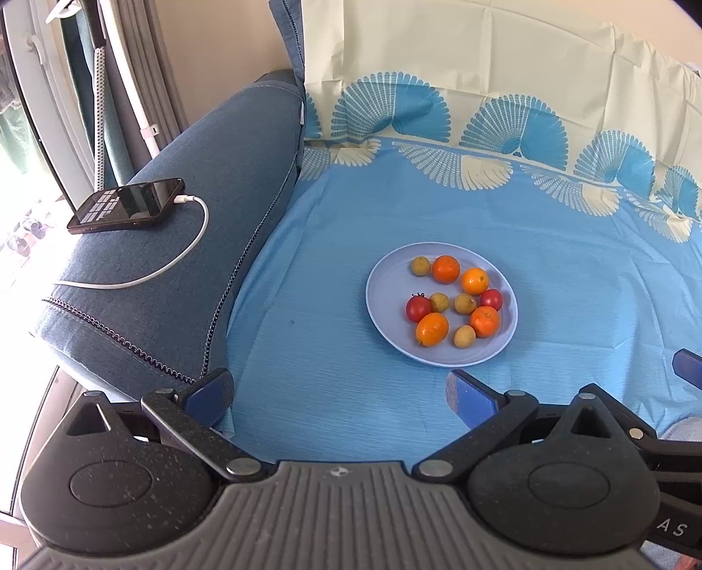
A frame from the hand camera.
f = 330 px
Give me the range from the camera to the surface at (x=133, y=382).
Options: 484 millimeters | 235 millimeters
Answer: 235 millimeters
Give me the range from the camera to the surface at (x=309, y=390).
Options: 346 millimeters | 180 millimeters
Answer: 346 millimeters
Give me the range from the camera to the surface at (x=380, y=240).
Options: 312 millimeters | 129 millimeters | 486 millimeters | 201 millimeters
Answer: 486 millimeters
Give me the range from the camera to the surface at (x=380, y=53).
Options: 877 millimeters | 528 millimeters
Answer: 528 millimeters
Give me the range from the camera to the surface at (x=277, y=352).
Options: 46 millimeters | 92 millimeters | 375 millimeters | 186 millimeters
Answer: 375 millimeters
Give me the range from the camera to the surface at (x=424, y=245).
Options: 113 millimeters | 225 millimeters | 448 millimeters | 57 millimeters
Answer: 448 millimeters
